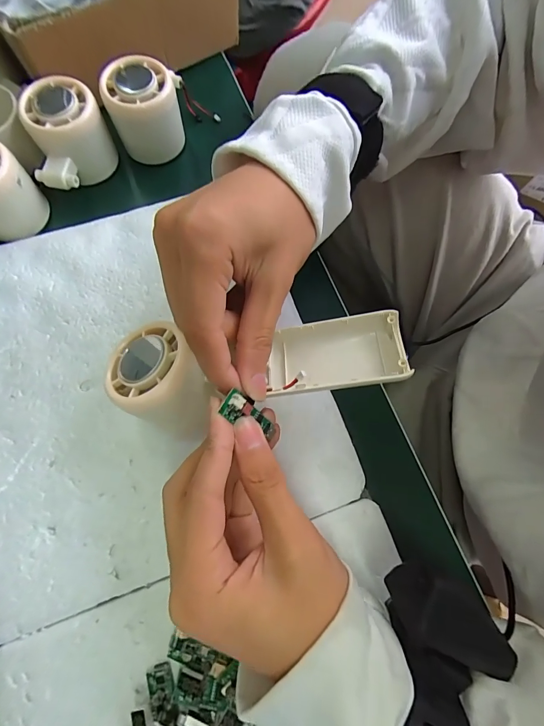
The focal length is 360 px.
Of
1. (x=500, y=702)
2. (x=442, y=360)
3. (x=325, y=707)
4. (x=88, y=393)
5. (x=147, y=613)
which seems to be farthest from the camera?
(x=442, y=360)

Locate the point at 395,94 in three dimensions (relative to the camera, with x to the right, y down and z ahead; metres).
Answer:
(0.073, -0.158, 0.209)

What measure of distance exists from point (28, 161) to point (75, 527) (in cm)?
29.2

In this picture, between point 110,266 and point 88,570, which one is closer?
point 88,570

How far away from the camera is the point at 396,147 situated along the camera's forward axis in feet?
0.800

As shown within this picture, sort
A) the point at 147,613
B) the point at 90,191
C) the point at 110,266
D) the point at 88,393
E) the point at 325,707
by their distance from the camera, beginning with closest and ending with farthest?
the point at 325,707 < the point at 147,613 < the point at 88,393 < the point at 110,266 < the point at 90,191

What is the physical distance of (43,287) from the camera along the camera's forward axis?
0.902ft

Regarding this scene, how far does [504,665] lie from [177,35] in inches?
20.06

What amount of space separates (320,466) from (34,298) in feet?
0.814

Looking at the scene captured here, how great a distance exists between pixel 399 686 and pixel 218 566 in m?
0.090

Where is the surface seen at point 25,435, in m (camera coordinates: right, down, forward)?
(-0.168, 0.049, 0.243)

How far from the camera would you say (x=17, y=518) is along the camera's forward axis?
0.749 feet

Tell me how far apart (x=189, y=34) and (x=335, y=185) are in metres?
0.265

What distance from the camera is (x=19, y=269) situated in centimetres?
27.7

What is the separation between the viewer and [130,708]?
203 mm

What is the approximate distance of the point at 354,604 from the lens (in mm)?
155

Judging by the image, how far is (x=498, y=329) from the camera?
322mm

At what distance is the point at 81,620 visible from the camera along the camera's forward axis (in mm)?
215

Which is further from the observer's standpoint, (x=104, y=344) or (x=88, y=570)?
(x=104, y=344)

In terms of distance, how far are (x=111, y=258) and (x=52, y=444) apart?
0.146 m

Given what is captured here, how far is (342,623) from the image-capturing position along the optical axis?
0.150 meters

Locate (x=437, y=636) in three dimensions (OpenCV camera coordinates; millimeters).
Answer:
(79, 131, 170)

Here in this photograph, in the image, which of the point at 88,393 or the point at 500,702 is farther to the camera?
the point at 88,393
